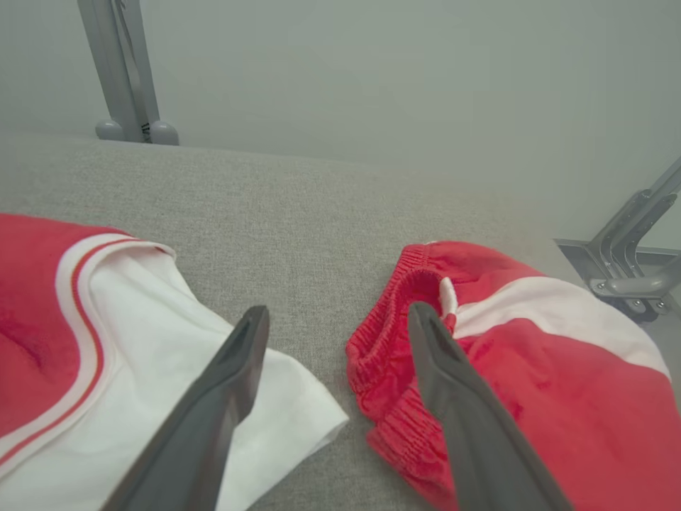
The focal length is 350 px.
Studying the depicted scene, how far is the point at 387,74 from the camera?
1.634 feet

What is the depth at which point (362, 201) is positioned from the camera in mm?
267

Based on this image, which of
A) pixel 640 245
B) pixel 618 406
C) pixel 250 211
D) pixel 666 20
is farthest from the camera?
pixel 640 245

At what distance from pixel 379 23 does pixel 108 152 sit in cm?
37.0

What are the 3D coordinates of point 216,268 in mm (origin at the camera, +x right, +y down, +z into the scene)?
(-68, 7, 192)

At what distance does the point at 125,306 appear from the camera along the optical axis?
12.8 centimetres

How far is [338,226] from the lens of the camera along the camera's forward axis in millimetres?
239

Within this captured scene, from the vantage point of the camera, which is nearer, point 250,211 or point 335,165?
point 250,211

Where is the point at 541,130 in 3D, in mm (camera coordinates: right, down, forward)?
(331, -205, 578)

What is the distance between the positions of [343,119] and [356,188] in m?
0.31

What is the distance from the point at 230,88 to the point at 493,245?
0.43 metres

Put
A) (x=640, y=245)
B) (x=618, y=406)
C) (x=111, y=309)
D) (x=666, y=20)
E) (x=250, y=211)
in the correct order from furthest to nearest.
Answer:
1. (x=640, y=245)
2. (x=666, y=20)
3. (x=250, y=211)
4. (x=618, y=406)
5. (x=111, y=309)

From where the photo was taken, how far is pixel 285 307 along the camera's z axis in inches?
7.11

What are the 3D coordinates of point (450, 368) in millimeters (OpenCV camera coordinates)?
(25, 25, 79)

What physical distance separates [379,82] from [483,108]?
0.561 ft

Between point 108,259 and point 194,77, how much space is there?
443 millimetres

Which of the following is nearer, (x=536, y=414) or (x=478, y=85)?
(x=536, y=414)

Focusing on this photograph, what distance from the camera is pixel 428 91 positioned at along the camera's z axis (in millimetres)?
519

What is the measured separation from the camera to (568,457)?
0.14 metres

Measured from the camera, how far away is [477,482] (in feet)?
0.20

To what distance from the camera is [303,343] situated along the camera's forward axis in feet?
0.55

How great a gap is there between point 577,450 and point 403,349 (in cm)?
7.9
